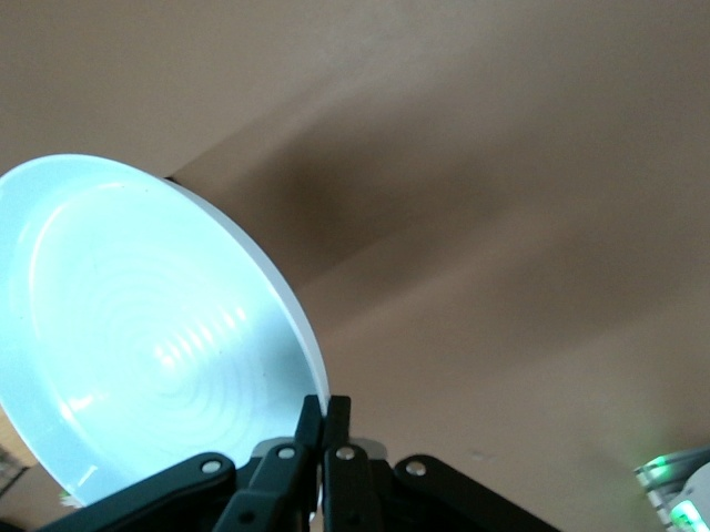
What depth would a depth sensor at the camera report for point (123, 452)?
20.7cm.
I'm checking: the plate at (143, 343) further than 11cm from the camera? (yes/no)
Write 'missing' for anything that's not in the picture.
Yes.
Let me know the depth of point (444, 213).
44.9cm.
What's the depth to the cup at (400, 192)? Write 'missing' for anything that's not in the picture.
missing
